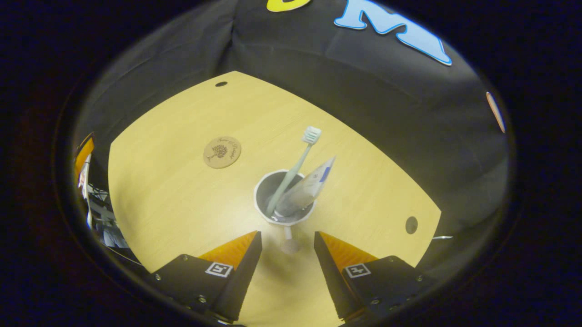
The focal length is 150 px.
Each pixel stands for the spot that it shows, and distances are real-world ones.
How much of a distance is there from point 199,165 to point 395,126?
0.519m

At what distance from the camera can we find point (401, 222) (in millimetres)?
257

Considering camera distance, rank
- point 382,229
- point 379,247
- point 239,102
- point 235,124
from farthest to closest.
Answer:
point 239,102 > point 235,124 > point 382,229 > point 379,247

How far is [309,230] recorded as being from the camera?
241 millimetres

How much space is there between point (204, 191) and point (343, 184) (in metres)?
0.291

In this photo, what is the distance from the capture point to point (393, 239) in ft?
0.765

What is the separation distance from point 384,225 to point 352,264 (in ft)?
0.829

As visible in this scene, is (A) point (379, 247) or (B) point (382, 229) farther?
(B) point (382, 229)

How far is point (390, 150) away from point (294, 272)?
44.8 centimetres

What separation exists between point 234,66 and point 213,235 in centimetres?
97.0

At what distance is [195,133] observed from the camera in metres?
0.322

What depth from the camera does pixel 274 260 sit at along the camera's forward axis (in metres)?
0.203

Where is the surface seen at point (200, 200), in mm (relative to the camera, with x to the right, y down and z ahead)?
(-180, 75, 242)

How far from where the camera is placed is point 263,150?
32.2cm

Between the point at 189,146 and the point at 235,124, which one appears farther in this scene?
the point at 235,124

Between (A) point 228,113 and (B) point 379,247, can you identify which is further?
(A) point 228,113

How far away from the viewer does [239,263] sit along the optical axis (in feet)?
0.252

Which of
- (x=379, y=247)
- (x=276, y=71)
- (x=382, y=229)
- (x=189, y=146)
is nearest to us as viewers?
(x=379, y=247)

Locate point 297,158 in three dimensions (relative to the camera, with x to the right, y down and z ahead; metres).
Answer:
(0.012, -0.021, 0.323)

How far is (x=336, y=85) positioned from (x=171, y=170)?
532 millimetres

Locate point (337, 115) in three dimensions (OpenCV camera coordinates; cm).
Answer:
(15.3, -19.8, 44.9)

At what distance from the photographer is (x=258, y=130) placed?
354mm

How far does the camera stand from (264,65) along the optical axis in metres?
0.502
